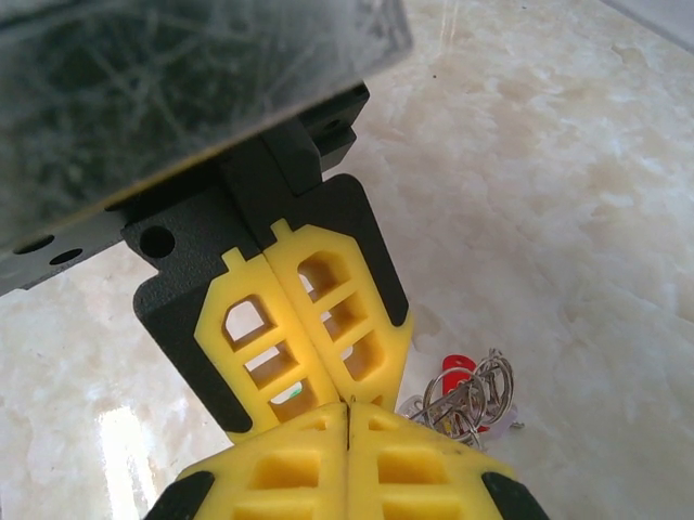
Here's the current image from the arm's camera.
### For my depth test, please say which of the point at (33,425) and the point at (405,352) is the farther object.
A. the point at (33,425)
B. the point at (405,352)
A

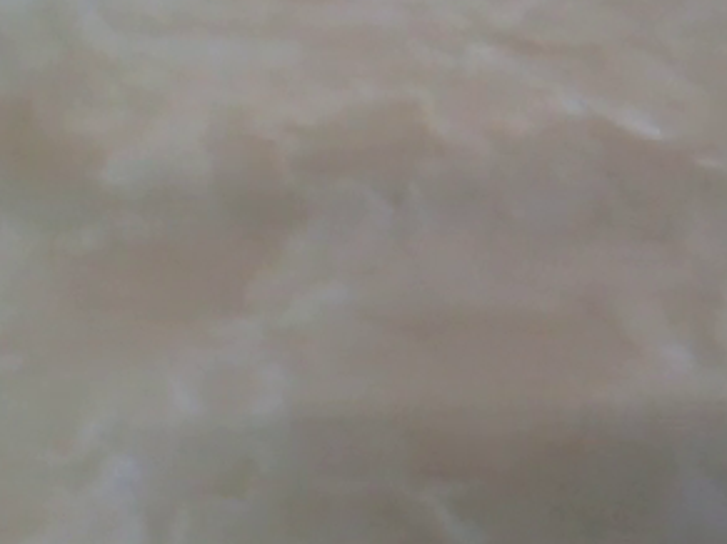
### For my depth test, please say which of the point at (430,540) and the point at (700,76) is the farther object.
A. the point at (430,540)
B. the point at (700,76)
B

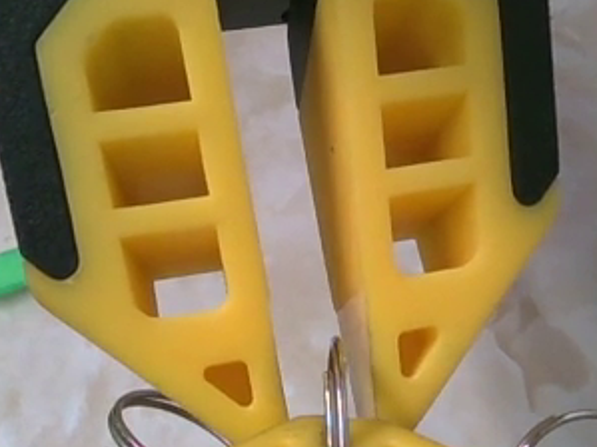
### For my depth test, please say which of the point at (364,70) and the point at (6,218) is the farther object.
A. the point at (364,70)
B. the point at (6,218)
B

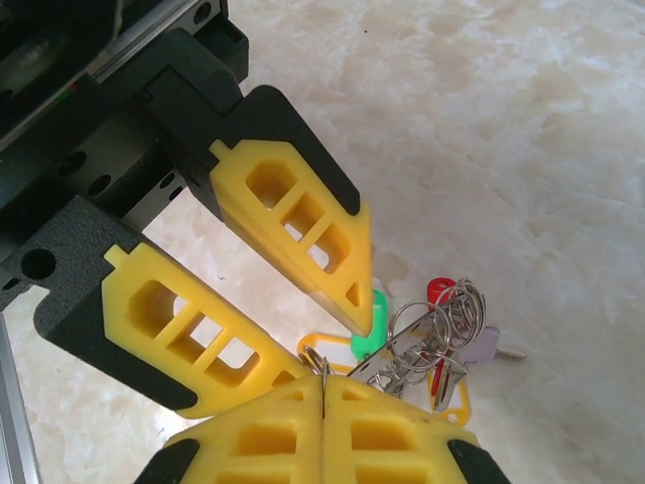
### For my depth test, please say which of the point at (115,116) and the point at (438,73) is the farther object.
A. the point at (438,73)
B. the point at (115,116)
A

